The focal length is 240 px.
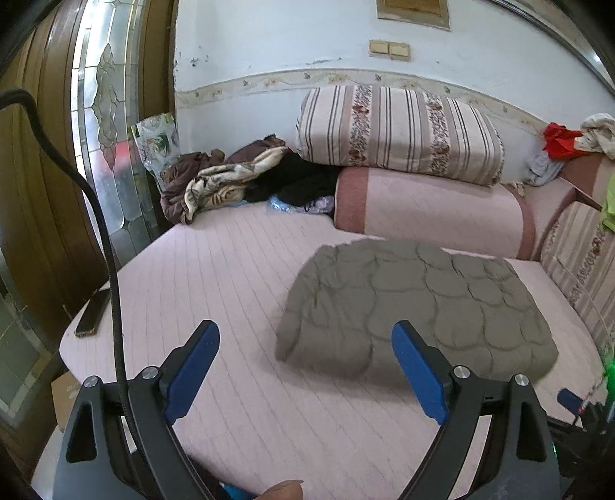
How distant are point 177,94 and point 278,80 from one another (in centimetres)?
56.2

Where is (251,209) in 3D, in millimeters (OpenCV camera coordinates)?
(-198, -172, 832)

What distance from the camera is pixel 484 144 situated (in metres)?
0.570

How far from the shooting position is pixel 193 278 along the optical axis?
20.30 inches

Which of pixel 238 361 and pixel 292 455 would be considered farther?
pixel 238 361

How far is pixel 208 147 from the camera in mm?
1068

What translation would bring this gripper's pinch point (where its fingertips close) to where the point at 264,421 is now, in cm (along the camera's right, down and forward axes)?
(-5.6, 18.6, 12.6)

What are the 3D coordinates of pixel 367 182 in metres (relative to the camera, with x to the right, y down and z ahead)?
(0.201, -0.245, 0.737)

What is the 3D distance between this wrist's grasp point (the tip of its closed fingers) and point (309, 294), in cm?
22.8

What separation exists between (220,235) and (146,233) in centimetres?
59.4

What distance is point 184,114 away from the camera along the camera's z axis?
38.07 inches

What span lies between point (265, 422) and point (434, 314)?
28.4 cm

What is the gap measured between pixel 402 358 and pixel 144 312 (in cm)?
50.0

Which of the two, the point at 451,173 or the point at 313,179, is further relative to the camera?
the point at 313,179

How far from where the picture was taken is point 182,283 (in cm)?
49.7

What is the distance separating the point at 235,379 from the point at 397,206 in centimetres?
66.2

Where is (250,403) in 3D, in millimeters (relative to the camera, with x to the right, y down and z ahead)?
(-79, 205, 278)

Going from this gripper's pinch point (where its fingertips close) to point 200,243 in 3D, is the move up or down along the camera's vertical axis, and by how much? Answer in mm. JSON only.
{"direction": "up", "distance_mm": 75}

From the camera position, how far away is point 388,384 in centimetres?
27.3

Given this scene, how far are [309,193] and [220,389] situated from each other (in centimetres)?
70.5

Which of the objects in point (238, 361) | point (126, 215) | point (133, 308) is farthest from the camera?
point (126, 215)

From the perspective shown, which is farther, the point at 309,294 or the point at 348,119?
the point at 348,119

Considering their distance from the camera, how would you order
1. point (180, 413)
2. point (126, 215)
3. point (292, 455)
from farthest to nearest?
1. point (126, 215)
2. point (292, 455)
3. point (180, 413)

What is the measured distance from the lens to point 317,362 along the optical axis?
29.2cm

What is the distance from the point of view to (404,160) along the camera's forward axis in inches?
27.32

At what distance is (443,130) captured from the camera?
24.39 inches

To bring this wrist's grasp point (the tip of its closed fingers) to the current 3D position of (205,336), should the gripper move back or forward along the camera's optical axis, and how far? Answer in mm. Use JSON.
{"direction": "back", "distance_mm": 33}
